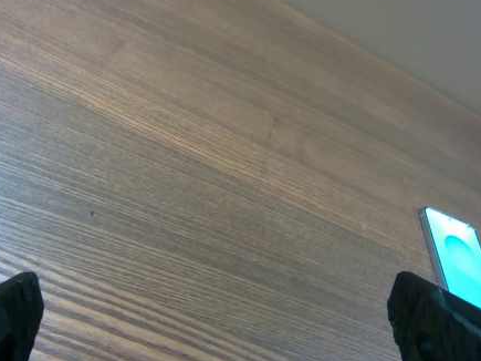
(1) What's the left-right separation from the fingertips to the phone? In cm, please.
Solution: Right: 23.3 centimetres.
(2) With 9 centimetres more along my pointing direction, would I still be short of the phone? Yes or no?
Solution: Yes.
